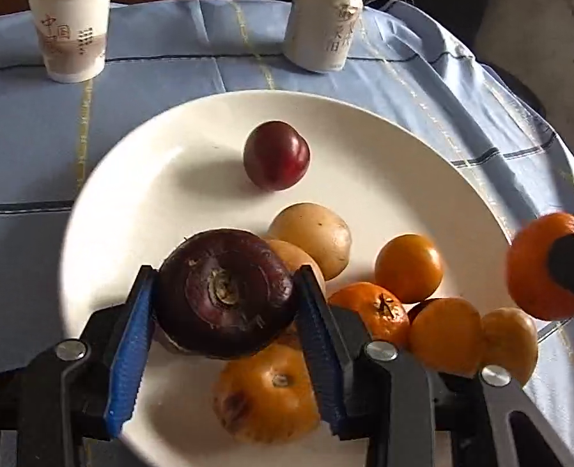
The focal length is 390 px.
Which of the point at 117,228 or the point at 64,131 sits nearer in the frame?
the point at 117,228

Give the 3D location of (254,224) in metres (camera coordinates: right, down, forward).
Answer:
(-0.019, -0.005, 0.226)

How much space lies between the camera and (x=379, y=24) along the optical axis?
45.3 cm

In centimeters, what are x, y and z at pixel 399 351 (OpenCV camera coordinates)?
(2.6, 2.7, 8.5)

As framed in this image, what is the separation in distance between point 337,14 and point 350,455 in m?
0.324

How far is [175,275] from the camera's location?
0.363 ft

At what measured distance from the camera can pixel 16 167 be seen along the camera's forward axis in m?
0.209

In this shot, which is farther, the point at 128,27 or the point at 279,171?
the point at 128,27

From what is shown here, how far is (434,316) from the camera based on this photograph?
15.5cm

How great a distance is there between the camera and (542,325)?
0.802 feet

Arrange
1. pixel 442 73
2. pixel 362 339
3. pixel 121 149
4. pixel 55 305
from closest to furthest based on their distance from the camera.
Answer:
pixel 362 339 → pixel 55 305 → pixel 121 149 → pixel 442 73

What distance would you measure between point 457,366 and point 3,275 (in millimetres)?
223

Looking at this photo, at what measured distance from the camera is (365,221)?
0.827 ft

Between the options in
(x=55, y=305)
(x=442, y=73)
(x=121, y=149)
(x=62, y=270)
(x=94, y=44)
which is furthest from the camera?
(x=442, y=73)

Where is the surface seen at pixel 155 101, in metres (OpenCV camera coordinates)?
(-0.101, -0.102, 0.280)

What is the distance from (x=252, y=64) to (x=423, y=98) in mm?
184

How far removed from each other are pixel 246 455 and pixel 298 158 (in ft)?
0.518

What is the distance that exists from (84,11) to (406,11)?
0.470 m

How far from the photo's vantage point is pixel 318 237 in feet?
0.632

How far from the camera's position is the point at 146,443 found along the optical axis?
12.0 cm

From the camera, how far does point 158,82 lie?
0.967 ft

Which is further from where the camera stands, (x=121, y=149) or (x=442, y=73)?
(x=442, y=73)

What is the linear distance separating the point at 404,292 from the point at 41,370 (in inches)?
6.71
